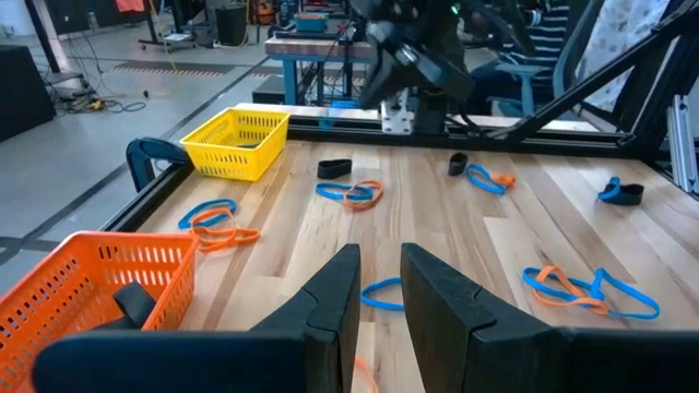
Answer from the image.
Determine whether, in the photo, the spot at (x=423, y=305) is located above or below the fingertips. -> below
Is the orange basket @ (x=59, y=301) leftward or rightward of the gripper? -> left
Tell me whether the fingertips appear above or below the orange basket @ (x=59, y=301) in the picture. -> above
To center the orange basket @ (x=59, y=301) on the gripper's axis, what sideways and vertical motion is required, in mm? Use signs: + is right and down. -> [-247, 120]
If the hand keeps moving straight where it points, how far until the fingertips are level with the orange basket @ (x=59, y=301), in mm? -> 141
